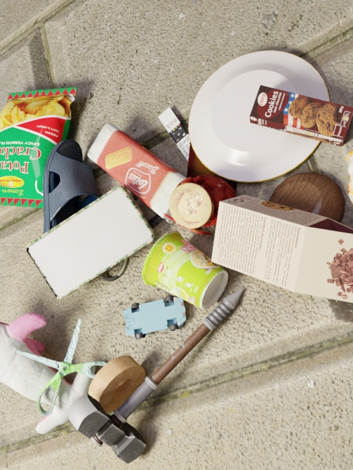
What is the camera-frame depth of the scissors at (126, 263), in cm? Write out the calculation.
Edge pixels: (161, 217), (106, 281)
Real size parallel to the image plane ≈ 14.9 cm
Apparent size = sqrt((161 - 106)^2 + (281 - 217)^2) = 84 px
Focal length ≈ 600 px
Depth = focal length * real size / apparent size = 600 * 14.9 / 84 = 106.4 cm
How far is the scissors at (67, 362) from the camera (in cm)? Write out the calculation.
Edge pixels: (35, 399), (105, 362)
Real size parallel to the image plane ≈ 13.2 cm
Apparent size = sqrt((105 - 35)^2 + (399 - 362)^2) = 79 px
Depth = focal length * real size / apparent size = 600 * 13.2 / 79 = 100.3 cm
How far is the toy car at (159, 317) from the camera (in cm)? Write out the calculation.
Edge pixels: (124, 324), (186, 310)
Real size parallel to the image plane ≈ 10.4 cm
Apparent size = sqrt((186 - 124)^2 + (324 - 310)^2) = 64 px
Depth = focal length * real size / apparent size = 600 * 10.4 / 64 = 97.5 cm
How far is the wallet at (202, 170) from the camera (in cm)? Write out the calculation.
Edge pixels: (189, 151), (235, 190)
Real size parallel to the image plane ≈ 10.1 cm
Apparent size = sqrt((235 - 189)^2 + (190 - 151)^2) = 60 px
Depth = focal length * real size / apparent size = 600 * 10.1 / 60 = 101.0 cm
